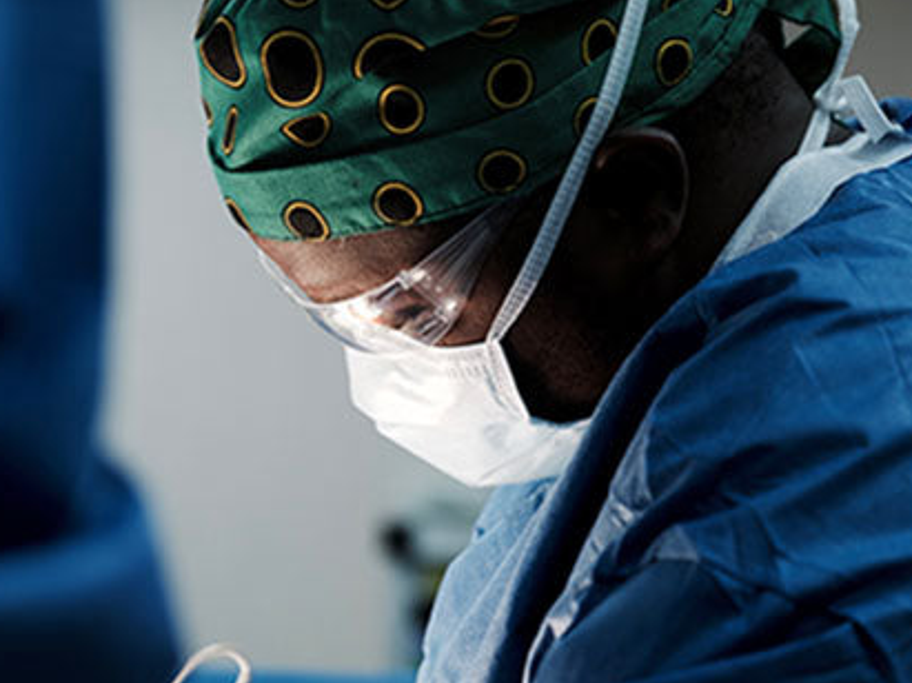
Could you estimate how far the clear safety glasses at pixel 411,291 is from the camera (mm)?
1029 millimeters

